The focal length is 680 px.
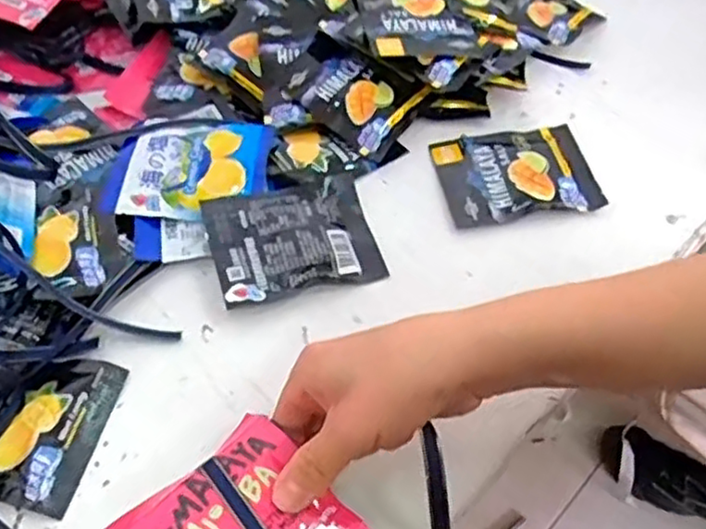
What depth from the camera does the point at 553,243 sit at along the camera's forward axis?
0.47 m

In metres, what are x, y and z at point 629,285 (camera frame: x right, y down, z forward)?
(0.125, 0.009, 0.309)

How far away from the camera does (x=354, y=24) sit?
1.775 ft

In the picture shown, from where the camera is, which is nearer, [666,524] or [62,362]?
[62,362]

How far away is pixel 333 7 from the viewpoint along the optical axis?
22.12 inches

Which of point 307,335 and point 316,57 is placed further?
point 316,57

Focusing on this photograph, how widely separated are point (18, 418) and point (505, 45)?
0.45m

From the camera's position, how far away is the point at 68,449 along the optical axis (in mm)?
372

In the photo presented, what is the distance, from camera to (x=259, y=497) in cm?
31.7

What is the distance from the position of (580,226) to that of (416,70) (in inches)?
6.74

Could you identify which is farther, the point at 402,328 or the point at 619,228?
the point at 619,228

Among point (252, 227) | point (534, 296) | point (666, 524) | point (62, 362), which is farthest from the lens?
point (666, 524)

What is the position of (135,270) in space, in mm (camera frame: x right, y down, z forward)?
(-142, 4, 446)

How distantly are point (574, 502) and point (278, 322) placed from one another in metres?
0.86

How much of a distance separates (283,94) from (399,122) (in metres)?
0.09

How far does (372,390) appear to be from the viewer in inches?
11.69

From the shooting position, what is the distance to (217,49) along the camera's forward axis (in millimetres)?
540

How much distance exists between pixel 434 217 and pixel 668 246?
6.24 inches

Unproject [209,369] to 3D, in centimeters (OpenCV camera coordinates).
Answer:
(-8.6, 6.3, 41.1)

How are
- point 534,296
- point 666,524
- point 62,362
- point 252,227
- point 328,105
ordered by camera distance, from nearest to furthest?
point 534,296 < point 62,362 < point 252,227 < point 328,105 < point 666,524

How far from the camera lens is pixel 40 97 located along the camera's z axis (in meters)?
0.56

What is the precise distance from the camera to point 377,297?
0.44 m

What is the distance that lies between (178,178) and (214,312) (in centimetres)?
10.7
